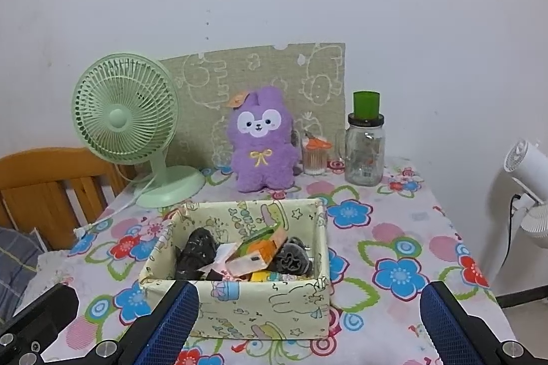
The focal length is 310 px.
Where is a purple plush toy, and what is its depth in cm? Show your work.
Position in the image: (259, 129)
Edges: (231, 142), (290, 136)
Span in the image = sqrt((290 - 231)^2 + (142 - 136)^2) = 59 px
Real span ≈ 12.4 cm
Depth = focal length * real span / span in the image = 310 * 12.4 / 59 = 65.2 cm
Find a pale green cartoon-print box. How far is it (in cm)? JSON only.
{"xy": [234, 311], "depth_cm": 28.8}
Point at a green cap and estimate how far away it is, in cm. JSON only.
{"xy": [365, 100], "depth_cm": 55.2}
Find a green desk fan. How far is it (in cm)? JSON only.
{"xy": [125, 98], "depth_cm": 44.1}
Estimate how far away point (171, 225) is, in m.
0.363
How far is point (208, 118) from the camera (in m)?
0.692
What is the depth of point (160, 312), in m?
0.087
